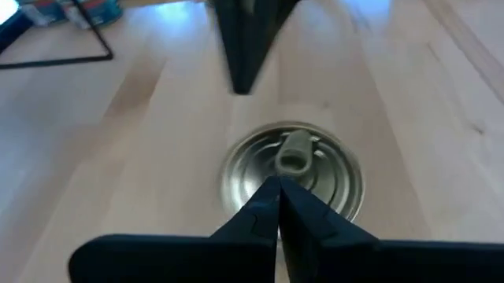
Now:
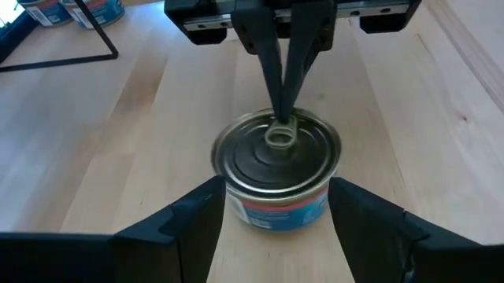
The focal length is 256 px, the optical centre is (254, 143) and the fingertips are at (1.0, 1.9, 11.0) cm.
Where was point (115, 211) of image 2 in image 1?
[101, 222]
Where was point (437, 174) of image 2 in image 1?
[452, 191]
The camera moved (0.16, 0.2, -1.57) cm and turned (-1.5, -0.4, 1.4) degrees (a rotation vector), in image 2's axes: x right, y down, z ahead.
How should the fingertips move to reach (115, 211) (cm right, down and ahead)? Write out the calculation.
In image 1: (101, 222)
Lens distortion: small
With the camera's turn undone = (101, 222) rotated by (1.5, 0.4, -1.4) degrees = (106, 218)
Parallax in x = 106 - 115 = -9 px, too small to triangulate
Depth by eye ~ 21.4 cm
Right of the camera = (x - centre x) * depth / focal length = (115 - 254) * 21.4 / 256 = -11.6 cm
Down from the camera = (y - centre y) * depth / focal length = (211 - 143) * 21.4 / 256 = 5.7 cm
Offset = (right, down, depth) - fingertips = (-11.6, 5.7, 21.4) - (1.0, 1.9, 11.0) = (-12.6, 3.8, 10.4) cm
Would the fingertips close on that exact spot? no
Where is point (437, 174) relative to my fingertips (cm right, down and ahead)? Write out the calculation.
In image 1: (452, 191)
Lens distortion: small
With the camera's turn undone = (452, 191) rotated by (1.5, 0.4, -1.4) degrees = (455, 179)
Parallax in x = 455 - 437 = 18 px
Pixels from centre = 455 - 254 = 201 px
Depth = (focal length * move right - pixels from centre * move ahead) / parallax = (256 * 0.16 - 201 * (-1.57)) / 18 = (40.96 - (-315.57)) / 18 = 356.53 / 18 = 19.8 cm
Right of the camera ~ 14.4 cm
Down from the camera ~ 2.4 cm
Offset = (right, down, depth) - fingertips = (14.4, 2.4, 19.8) - (1.0, 1.9, 11.0) = (13.4, 0.5, 8.8) cm
Would the fingertips close on that exact spot? no
